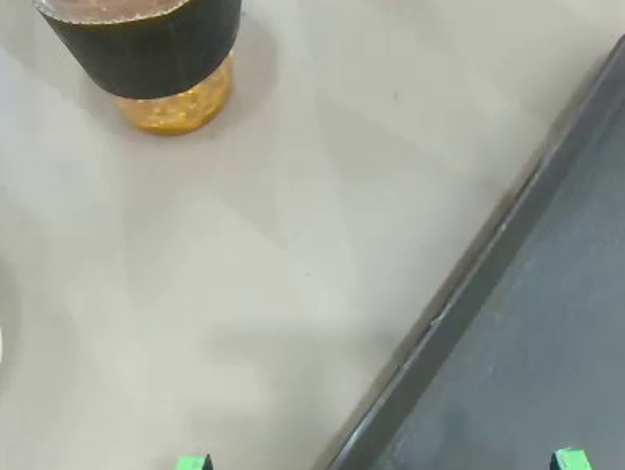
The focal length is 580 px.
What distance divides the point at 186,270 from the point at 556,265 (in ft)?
0.56

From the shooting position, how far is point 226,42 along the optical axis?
0.21 meters

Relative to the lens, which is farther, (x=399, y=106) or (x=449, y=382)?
(x=399, y=106)

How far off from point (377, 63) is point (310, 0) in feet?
0.17

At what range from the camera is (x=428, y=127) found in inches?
10.72

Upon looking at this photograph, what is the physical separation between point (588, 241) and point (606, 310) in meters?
0.04

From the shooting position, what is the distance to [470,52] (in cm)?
28.4

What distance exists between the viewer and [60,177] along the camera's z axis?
259mm

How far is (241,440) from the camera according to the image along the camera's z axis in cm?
23.5

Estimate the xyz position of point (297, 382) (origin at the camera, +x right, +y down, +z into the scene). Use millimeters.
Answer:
(-7, 62, 241)

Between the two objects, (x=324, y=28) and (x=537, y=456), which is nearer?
(x=537, y=456)

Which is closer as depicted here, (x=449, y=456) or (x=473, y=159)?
(x=449, y=456)

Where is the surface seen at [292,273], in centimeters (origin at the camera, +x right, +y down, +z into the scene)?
(-0.9, 1.7, 25.3)

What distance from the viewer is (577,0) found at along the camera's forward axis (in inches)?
11.77

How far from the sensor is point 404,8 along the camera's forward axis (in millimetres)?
289

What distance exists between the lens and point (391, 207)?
0.26 metres

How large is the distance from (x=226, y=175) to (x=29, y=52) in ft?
0.44

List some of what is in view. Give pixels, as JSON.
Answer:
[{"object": "clear cup", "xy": [133, 2]}]
